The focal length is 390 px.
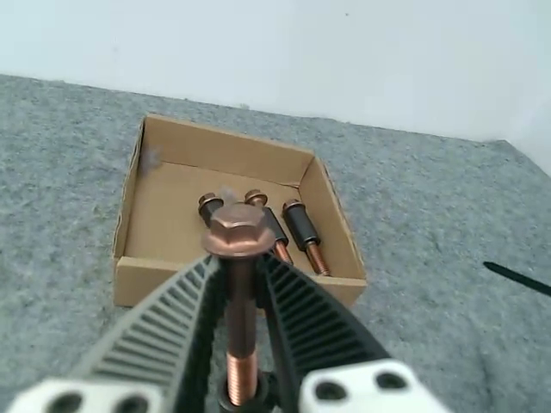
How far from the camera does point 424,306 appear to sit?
29.7 centimetres

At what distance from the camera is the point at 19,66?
37.5cm

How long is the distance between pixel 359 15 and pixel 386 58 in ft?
0.250

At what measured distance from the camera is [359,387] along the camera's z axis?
0.070 m

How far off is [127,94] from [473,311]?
389 millimetres

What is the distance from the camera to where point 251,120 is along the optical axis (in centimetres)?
45.9

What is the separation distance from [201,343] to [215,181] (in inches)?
10.03

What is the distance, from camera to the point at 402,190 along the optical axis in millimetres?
435

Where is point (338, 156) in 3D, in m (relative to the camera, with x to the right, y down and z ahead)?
(0.074, -0.057, 0.453)

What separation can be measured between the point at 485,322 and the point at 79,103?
1.325 feet

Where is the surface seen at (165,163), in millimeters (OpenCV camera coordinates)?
(-94, -35, 332)

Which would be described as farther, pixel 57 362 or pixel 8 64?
pixel 8 64

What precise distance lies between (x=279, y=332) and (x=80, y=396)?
1.62 inches

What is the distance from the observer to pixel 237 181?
0.347m

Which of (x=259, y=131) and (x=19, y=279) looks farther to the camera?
(x=259, y=131)

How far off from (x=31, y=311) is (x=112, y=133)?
19.1cm

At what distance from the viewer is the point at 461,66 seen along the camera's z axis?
0.560 meters

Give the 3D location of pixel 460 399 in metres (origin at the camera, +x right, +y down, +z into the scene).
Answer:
(0.114, 0.121, 0.241)

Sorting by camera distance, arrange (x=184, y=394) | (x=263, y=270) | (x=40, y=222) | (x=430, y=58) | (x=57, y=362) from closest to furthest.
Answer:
1. (x=184, y=394)
2. (x=263, y=270)
3. (x=57, y=362)
4. (x=40, y=222)
5. (x=430, y=58)

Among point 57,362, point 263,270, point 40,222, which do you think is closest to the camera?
point 263,270

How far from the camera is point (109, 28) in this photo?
1.246 feet

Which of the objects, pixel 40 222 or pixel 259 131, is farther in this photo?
pixel 259 131

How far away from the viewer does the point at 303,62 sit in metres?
0.472
